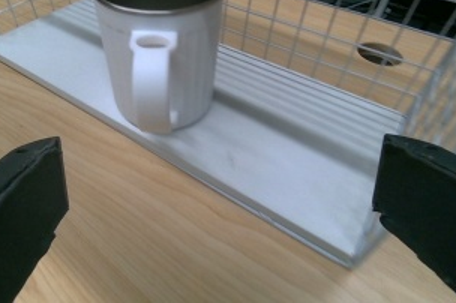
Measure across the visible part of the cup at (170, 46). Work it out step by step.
Actual size ≈ 7.4 cm
Endpoints: (104, 46), (216, 46)
Size in pixels = 216 - 104 = 112 px
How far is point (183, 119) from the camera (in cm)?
24.9
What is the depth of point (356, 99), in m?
0.29
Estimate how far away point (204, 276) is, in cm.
19.6
